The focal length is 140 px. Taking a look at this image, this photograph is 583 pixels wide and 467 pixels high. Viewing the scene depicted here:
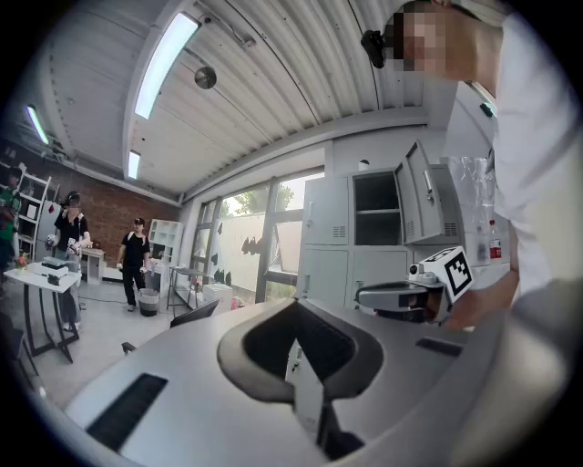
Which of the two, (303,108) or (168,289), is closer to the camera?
(303,108)

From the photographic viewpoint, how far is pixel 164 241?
2.720 m

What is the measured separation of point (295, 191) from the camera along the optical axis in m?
1.917

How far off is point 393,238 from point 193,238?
3.962 meters

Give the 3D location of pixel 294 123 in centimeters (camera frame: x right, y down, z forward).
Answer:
(2.2, -134.4, 144.3)

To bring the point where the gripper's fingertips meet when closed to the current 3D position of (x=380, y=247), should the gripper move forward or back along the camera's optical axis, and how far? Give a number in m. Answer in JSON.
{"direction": "forward", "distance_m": 0.506}

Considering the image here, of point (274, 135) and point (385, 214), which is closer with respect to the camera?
point (385, 214)

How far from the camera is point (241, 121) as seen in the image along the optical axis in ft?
4.588

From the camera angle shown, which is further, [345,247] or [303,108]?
[303,108]

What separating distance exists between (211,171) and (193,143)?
2.631 ft

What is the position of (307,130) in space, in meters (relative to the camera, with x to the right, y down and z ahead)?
(0.182, -1.272, 1.494)

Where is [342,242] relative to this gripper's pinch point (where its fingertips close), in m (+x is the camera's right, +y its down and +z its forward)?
(0.263, 0.000, 0.610)

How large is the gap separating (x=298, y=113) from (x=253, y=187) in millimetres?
1452

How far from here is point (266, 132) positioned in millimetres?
1595

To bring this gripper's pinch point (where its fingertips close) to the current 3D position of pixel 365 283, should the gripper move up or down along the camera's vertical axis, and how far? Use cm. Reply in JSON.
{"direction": "down", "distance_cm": 19.9}

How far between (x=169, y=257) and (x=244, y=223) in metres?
2.401

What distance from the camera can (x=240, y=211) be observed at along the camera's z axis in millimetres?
2499

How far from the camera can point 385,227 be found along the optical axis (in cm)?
82.1

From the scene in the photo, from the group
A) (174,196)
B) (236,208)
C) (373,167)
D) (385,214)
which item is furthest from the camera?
(174,196)

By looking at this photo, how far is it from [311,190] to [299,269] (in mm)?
521

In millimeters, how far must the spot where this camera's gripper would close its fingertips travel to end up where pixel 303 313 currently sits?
17

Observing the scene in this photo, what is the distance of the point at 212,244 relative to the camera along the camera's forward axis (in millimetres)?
2675

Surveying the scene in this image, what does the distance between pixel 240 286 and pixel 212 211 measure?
198.0 cm

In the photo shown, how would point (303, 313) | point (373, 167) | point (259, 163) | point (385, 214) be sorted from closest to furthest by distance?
point (303, 313) → point (385, 214) → point (373, 167) → point (259, 163)

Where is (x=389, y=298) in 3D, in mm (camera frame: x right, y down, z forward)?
(138, 95, 162)

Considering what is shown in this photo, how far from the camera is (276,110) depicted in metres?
1.271

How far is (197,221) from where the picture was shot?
319.3cm
